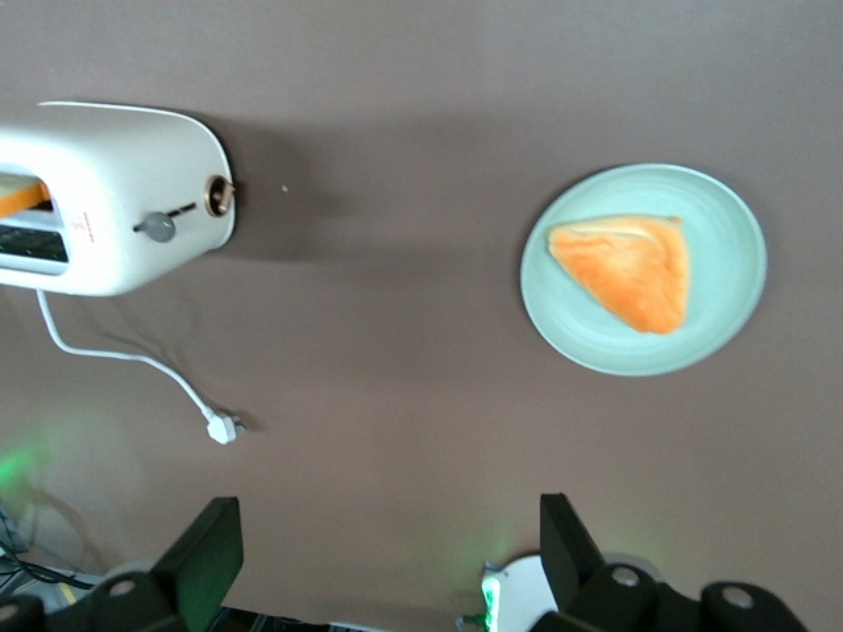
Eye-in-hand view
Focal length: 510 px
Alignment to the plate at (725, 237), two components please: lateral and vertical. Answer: Right by 25.9 centimeters and up by 8.5 centimeters.
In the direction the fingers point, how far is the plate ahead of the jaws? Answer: About 28.3 centimeters.
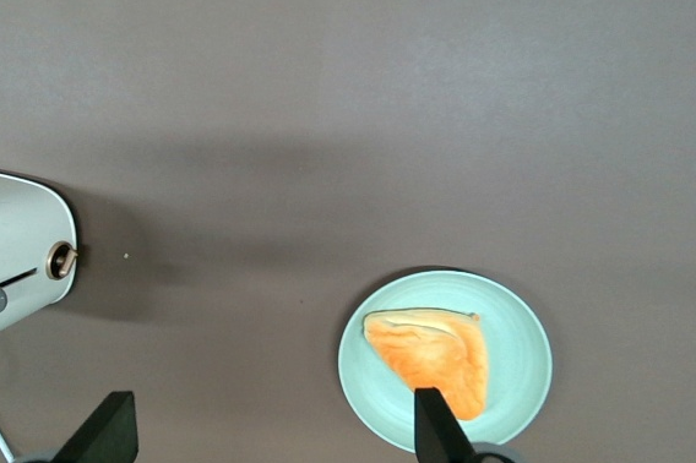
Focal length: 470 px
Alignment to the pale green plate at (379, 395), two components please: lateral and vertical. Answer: Right by 8.0 centimeters and down by 16.3 centimeters.
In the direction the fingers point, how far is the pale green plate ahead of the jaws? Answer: About 30.9 centimeters.
